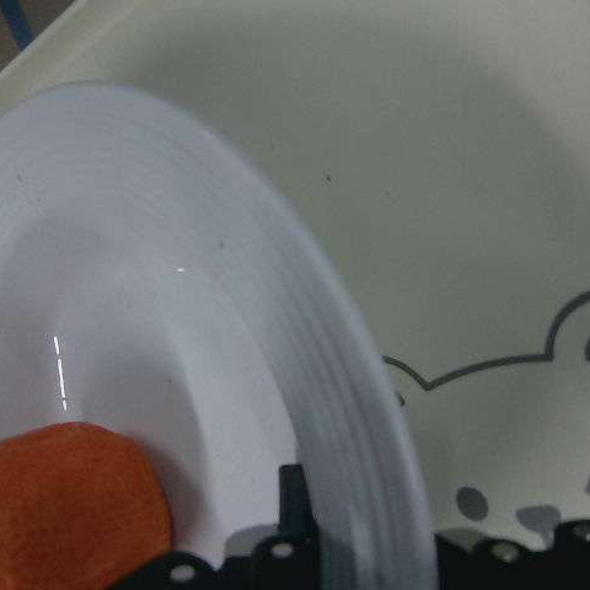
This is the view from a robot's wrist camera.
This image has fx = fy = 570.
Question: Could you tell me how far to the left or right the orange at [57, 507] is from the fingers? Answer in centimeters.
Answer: 7.4 cm to the left

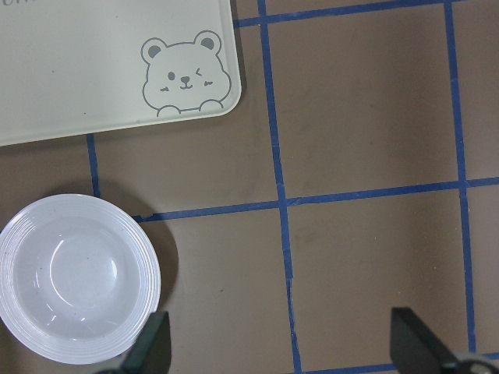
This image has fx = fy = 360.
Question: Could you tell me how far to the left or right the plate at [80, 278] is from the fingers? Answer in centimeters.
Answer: 24.4 cm to the left

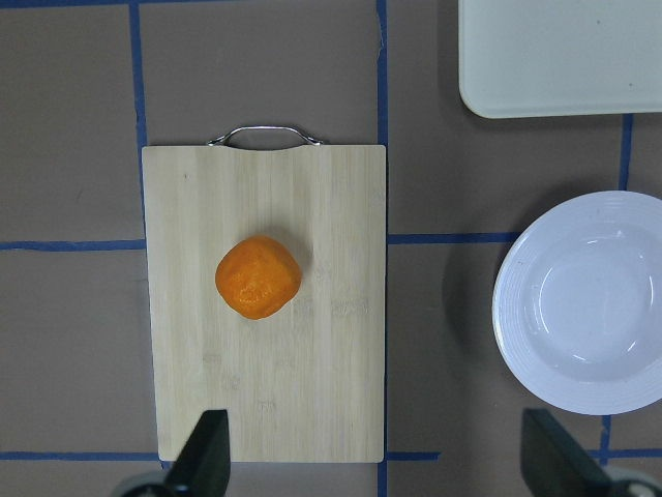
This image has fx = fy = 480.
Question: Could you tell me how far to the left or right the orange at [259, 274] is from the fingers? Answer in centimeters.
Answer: 8.0 cm to the left

